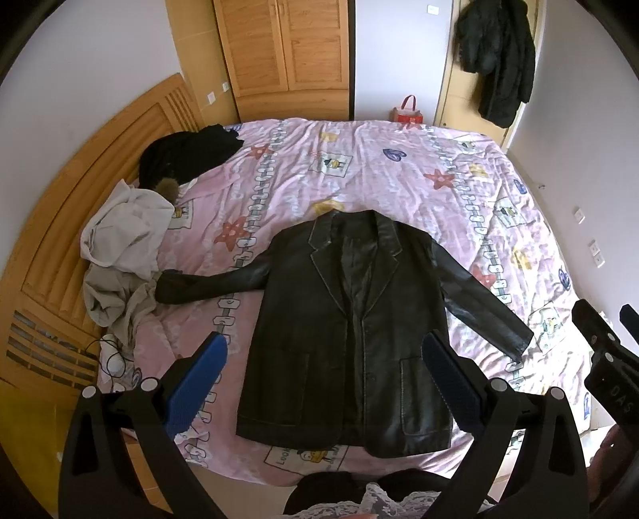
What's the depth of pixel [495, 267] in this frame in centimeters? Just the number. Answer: 77.4
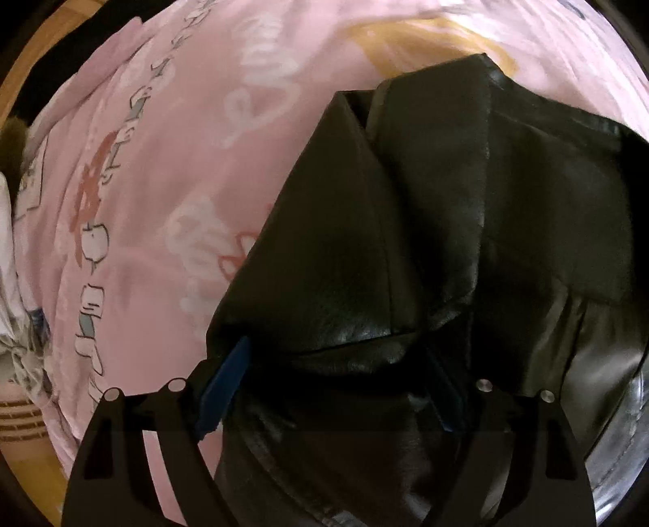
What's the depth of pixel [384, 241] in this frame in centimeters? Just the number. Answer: 9.3
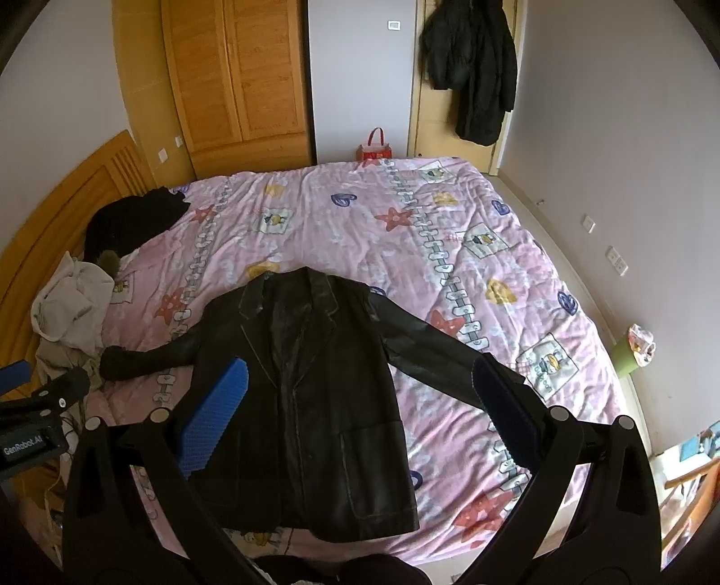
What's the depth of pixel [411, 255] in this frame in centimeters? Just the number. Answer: 101.3
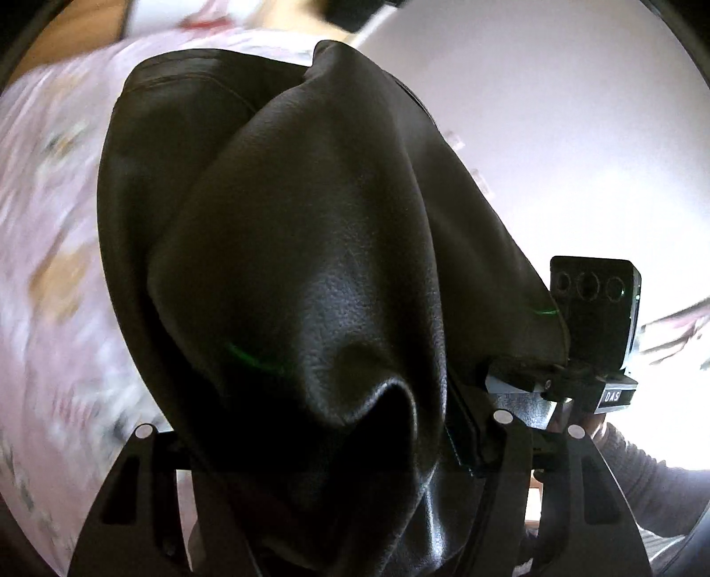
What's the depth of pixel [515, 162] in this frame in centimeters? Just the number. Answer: 135.7
